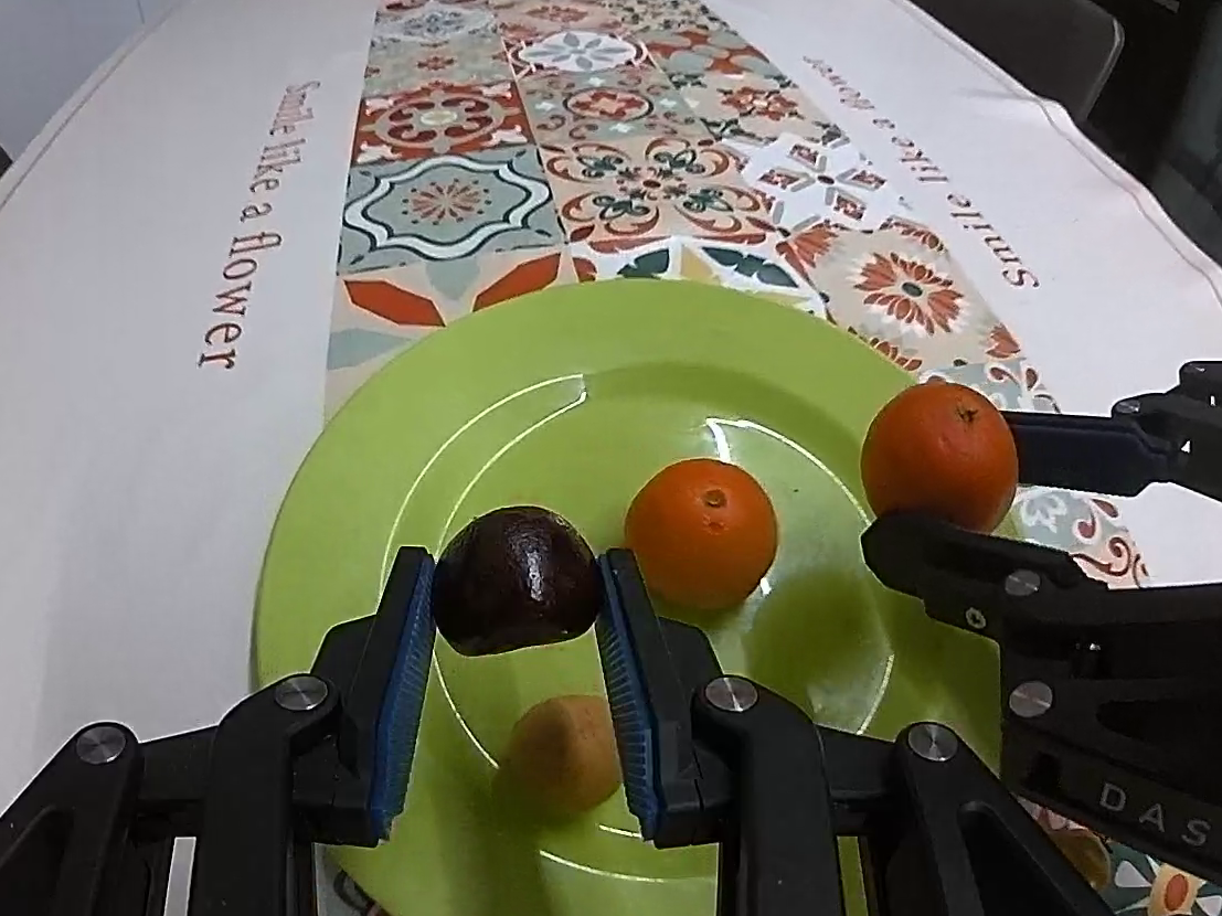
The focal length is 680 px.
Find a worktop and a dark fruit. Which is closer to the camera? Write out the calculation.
Worktop: pixel (80, 330), depth ~ 26.7 cm
Dark fruit: pixel (516, 582), depth ~ 10.7 cm
Comparison: 10.7 < 26.7
Closer to the camera: dark fruit
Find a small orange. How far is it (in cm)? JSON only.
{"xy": [701, 531], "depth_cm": 15.4}
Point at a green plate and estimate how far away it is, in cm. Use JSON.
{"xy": [411, 417], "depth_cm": 20.2}
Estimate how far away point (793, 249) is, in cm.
27.8
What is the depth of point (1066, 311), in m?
0.25
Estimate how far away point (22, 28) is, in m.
0.90
